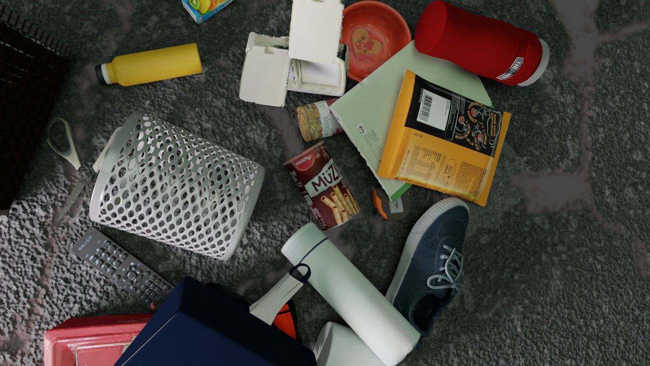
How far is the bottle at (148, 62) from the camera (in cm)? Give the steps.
Endpoints: (96, 76), (200, 58)
Real size ≈ 15.3 cm
Apparent size = √((200 - 96)² + (76 - 58)²) = 106 px
Focal length ≈ 470 px
Distance = focal length · real size / apparent size = 470 · 15.3 / 106 = 67.8 cm
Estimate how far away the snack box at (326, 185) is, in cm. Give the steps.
Endpoints: (302, 151), (344, 223)
Real size ≈ 12.5 cm
Apparent size = √((344 - 302)² + (223 - 151)²) = 83 px
Distance = focal length · real size / apparent size = 470 · 12.5 / 83 = 70.8 cm
